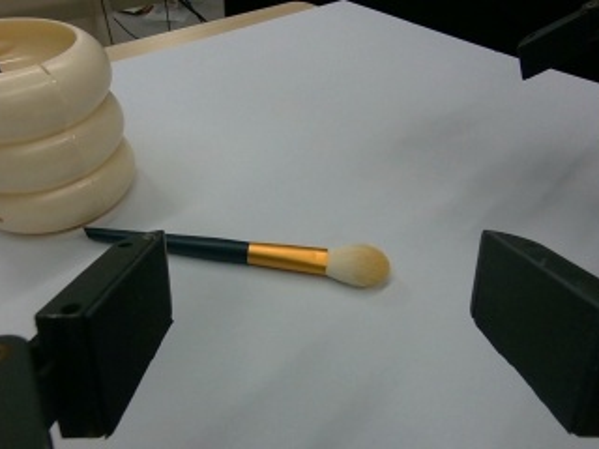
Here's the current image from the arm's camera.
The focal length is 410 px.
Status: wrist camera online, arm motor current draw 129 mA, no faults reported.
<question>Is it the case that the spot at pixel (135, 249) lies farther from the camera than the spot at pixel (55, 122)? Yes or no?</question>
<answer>No</answer>
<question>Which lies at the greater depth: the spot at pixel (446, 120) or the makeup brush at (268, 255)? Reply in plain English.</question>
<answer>I'd go with the spot at pixel (446, 120).</answer>
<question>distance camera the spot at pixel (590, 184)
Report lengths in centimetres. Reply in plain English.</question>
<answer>The camera is 32.3 cm from the spot at pixel (590, 184).</answer>
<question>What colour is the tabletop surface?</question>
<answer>The tabletop surface is white.</answer>
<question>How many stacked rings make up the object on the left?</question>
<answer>Three rings</answer>
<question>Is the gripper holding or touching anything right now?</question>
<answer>No, nothing</answer>
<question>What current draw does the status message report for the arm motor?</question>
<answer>129 mA</answer>
